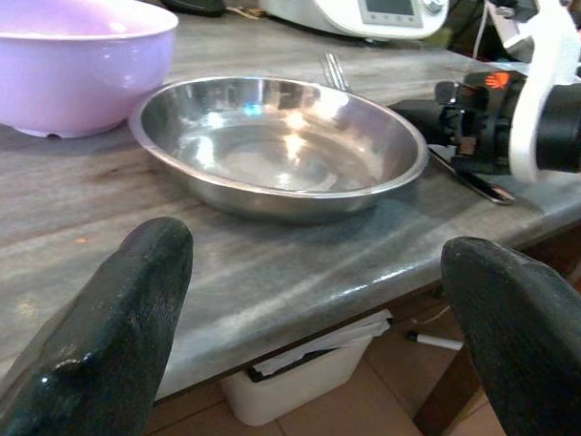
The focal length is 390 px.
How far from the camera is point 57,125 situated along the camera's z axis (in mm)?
210

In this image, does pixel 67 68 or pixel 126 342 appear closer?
pixel 126 342

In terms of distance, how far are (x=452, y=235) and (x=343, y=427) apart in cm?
76.9

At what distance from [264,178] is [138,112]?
75mm

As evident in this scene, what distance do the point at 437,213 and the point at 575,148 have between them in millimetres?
74

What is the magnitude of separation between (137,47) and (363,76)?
0.979ft

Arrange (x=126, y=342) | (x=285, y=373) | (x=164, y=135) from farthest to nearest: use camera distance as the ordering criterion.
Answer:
(x=285, y=373)
(x=164, y=135)
(x=126, y=342)

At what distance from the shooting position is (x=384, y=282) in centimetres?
17.6

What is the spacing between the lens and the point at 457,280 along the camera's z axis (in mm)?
93

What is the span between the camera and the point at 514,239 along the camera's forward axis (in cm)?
22.1

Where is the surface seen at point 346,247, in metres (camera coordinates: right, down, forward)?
(0.027, 0.014, 0.185)

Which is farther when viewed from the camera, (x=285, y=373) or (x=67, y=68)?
(x=285, y=373)

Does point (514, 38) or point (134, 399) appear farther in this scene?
point (514, 38)

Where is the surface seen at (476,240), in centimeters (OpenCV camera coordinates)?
(4.5, 0.6, 9.3)

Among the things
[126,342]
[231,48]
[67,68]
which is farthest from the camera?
[231,48]

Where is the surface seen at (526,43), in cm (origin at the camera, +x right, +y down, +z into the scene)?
(13.7, -10.1, 22.5)

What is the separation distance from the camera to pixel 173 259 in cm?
8.6

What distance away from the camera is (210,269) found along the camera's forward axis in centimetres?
16.0

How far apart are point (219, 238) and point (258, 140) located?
95 mm

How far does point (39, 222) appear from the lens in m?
0.170

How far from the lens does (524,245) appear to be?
0.229 m

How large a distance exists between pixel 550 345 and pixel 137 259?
74 mm

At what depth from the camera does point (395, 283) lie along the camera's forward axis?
7.10 inches
